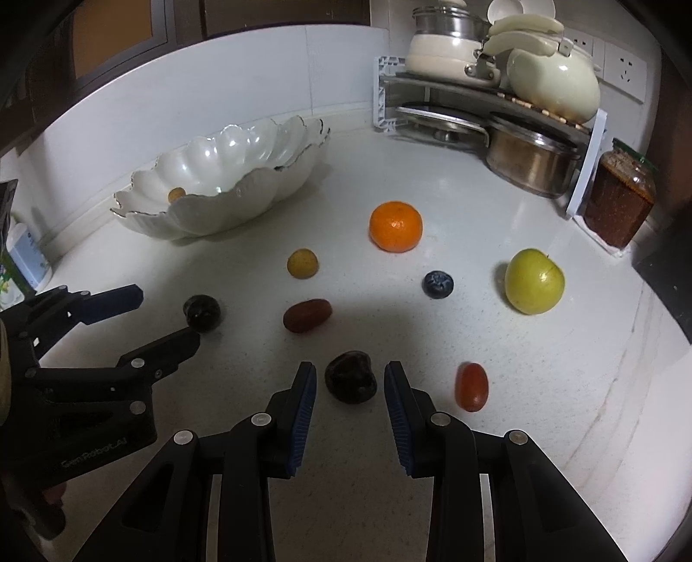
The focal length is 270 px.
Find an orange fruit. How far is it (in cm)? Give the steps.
Position in the image: (395, 221)
Edges: (369, 227), (422, 227)
Span in the image = 422 - 369 = 53 px
Actual span ~ 4.2 cm
Distance from the camera = focal length * actual span / span in the image = 270 * 4.2 / 53 = 21.4 cm
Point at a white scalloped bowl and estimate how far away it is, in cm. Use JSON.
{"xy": [234, 174], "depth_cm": 33.8}
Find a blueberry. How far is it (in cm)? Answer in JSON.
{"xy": [438, 283], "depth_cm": 17.8}
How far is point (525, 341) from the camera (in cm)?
15.7
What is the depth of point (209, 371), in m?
0.15
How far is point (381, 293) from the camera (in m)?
0.19
